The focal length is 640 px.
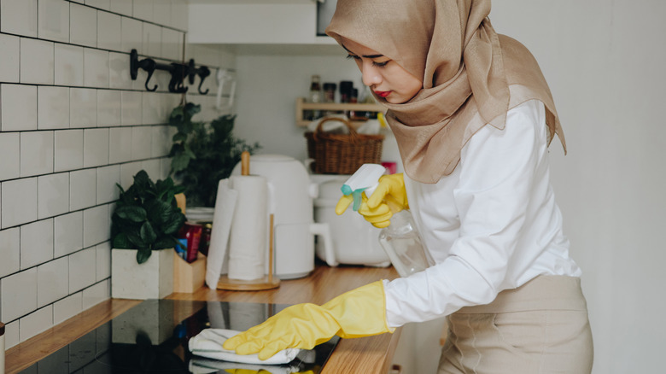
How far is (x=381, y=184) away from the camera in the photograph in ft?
4.27

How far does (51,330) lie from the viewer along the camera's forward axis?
120 cm

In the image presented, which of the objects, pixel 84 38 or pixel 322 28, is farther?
pixel 322 28

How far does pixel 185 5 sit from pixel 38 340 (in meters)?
1.04

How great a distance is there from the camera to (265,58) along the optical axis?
87.1 inches

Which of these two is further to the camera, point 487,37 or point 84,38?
point 84,38

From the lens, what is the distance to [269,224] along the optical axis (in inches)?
63.3

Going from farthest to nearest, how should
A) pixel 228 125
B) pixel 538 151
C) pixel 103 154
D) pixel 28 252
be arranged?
pixel 228 125 → pixel 103 154 → pixel 28 252 → pixel 538 151

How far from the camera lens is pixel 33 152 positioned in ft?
3.72

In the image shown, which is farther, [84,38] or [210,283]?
[210,283]

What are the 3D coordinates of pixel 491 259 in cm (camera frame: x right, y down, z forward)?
(22, 10, 90)

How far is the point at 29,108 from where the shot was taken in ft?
3.67

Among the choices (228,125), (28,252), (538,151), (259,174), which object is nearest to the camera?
(538,151)

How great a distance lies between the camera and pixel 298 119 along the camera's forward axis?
2.15m

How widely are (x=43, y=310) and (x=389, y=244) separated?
716 millimetres

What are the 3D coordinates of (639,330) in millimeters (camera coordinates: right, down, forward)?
(880, 414, 1837)

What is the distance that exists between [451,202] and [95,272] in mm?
788

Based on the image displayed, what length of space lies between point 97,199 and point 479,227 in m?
0.85

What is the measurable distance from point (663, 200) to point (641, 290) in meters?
0.27

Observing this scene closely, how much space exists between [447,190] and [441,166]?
67 mm

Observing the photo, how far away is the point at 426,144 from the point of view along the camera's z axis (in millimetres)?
1030

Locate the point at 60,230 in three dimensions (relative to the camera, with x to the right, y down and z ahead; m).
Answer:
(-0.52, 0.08, 1.23)

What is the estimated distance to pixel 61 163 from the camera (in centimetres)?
122
